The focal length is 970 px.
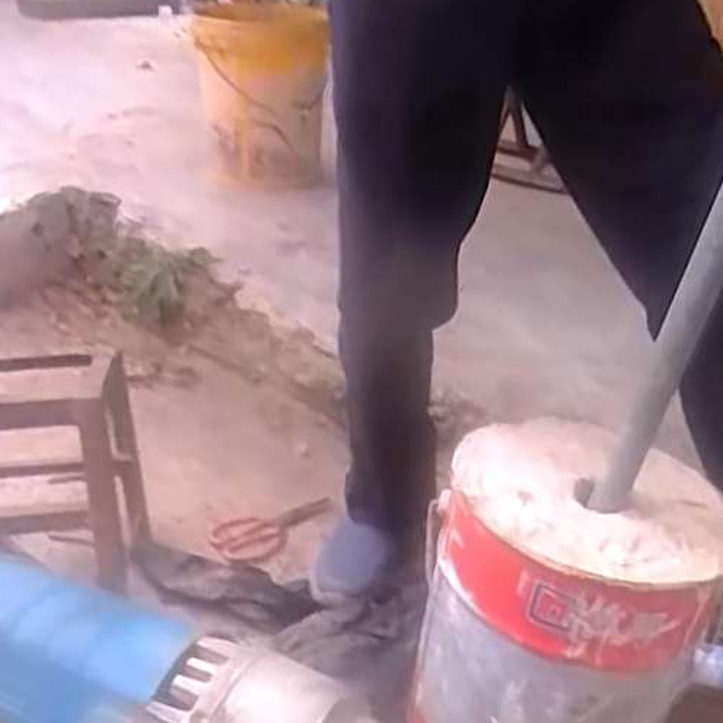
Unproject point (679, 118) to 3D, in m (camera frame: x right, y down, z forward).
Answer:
(0.324, -0.247, 0.972)

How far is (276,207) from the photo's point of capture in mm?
2175

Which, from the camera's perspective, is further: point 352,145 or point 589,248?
point 589,248

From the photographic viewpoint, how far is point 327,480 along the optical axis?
1.567 meters

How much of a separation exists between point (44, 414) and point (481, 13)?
66.8 centimetres

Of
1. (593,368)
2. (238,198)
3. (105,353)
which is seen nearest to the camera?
(105,353)

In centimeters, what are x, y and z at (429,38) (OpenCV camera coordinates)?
(7.5, -35.7, 106.6)

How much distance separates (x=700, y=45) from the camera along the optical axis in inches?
38.94

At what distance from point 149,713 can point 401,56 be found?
93.9 centimetres

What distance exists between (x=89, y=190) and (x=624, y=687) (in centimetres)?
186.3

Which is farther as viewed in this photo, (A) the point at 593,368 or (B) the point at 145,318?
(B) the point at 145,318

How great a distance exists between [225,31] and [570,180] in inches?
50.95

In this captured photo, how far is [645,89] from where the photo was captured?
37.42 inches

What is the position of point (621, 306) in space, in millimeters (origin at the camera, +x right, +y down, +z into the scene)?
(484, -102, 1784)

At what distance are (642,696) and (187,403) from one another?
1105mm

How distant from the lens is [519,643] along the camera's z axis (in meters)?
0.911

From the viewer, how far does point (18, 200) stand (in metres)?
2.223

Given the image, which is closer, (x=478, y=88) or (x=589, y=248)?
(x=478, y=88)

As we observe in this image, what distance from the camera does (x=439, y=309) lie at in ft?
3.883

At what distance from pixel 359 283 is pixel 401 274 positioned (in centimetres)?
5.3

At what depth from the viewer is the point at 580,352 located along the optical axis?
1619 millimetres

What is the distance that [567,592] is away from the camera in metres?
0.868

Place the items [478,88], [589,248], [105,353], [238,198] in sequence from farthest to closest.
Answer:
1. [238,198]
2. [589,248]
3. [105,353]
4. [478,88]
